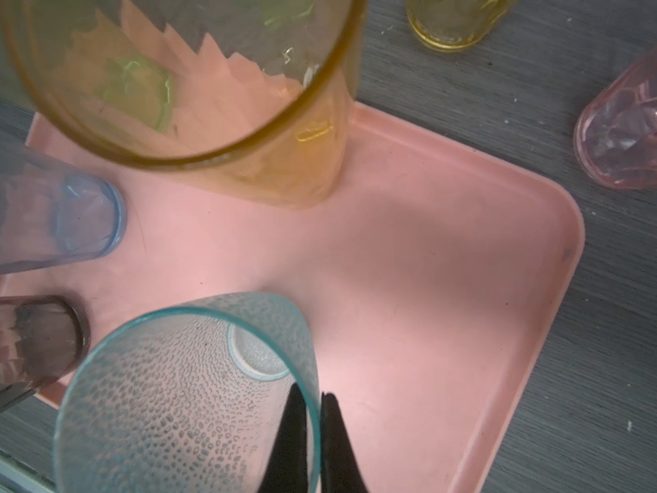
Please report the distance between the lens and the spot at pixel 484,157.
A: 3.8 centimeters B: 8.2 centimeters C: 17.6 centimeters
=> C
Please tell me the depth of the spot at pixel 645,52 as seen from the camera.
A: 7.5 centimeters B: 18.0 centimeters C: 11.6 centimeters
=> B
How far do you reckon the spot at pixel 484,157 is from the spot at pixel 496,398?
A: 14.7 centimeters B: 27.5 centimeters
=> A
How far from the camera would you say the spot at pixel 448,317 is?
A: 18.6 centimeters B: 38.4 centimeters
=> A
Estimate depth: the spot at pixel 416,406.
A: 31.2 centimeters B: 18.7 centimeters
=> B
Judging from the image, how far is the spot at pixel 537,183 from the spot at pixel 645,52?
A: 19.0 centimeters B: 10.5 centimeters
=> B
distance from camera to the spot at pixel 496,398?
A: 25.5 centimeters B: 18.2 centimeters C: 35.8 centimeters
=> B
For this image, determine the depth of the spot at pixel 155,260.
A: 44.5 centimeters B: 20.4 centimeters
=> B
